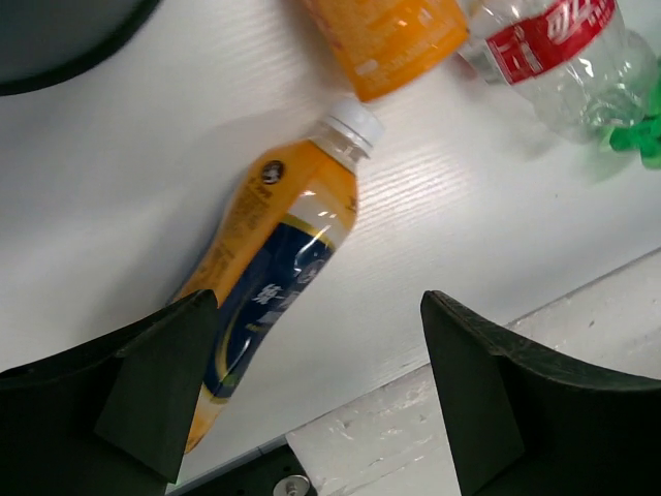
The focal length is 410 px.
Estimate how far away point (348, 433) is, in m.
0.335
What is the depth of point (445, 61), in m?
0.244
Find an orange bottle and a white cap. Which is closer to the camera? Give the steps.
Orange bottle: at (386, 41), depth ≈ 17.6 cm
White cap: at (347, 118), depth ≈ 20.1 cm
Comparison: 17.6 < 20.1
Answer: orange bottle
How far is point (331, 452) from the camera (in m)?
0.339
